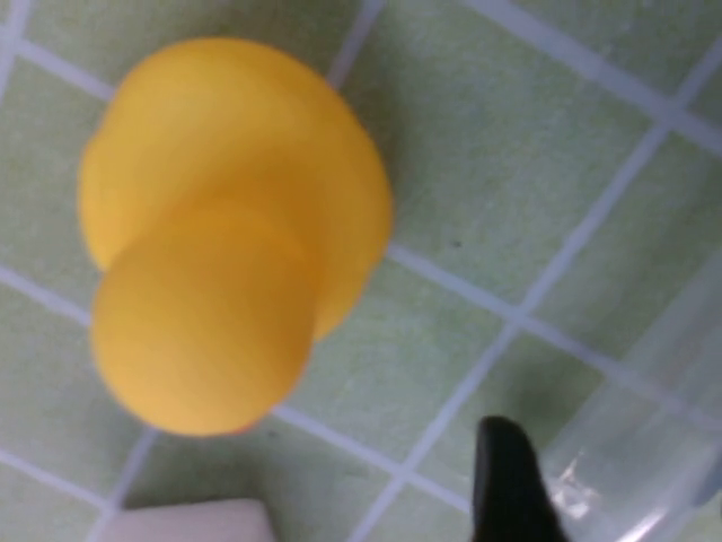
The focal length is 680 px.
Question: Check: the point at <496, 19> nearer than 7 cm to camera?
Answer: nope

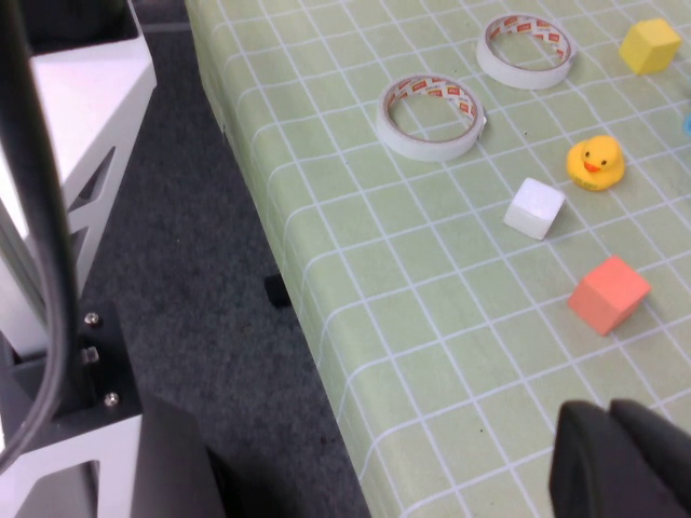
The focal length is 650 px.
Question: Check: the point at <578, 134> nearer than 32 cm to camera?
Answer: nope

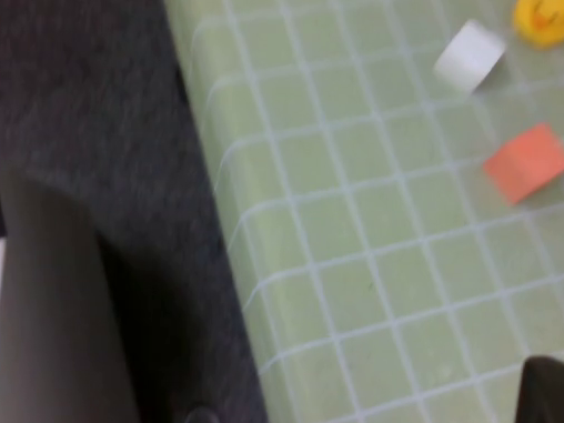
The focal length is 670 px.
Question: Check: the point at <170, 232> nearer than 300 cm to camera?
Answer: yep

